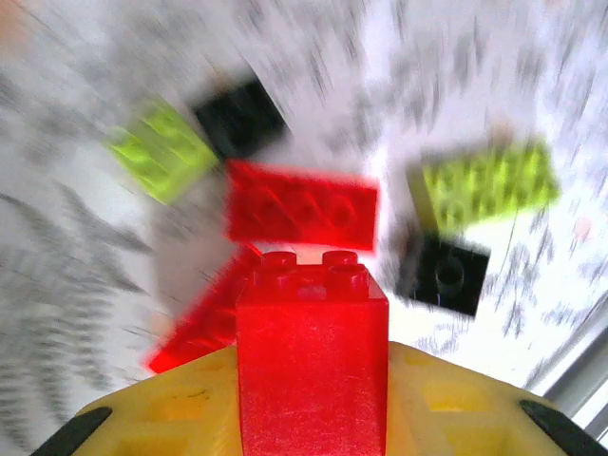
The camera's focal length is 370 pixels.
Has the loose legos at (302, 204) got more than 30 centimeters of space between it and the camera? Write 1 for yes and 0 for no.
0
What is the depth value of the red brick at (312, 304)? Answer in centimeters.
The photo places the red brick at (312, 304) at a depth of 7.3 centimeters.
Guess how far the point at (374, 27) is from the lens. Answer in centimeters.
The distance between the camera and the point at (374, 27) comes out to 18.8 centimeters.
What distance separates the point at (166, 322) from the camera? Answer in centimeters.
From where the picture was taken, the point at (166, 322) is about 16.9 centimeters away.
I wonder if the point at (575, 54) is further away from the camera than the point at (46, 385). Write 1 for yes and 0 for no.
1
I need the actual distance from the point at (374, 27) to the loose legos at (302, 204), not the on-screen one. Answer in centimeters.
A straight line from the point at (374, 27) to the loose legos at (302, 204) would be 10.4 centimeters long.
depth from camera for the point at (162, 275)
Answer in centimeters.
The estimated depth of the point at (162, 275) from the camera is 17.0 centimeters.
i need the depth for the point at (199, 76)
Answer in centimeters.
In this image, the depth of the point at (199, 76) is roughly 17.7 centimeters.
